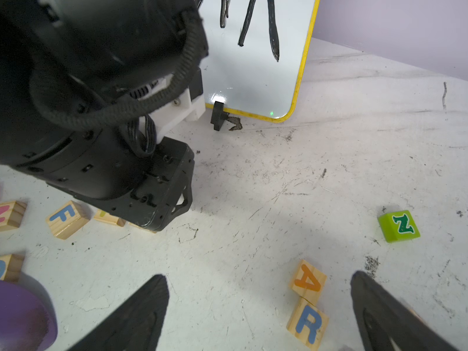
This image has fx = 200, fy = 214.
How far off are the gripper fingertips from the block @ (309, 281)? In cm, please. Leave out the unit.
13.1
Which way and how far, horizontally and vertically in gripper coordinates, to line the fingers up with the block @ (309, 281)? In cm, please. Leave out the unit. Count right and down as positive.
(5.3, 9.6)
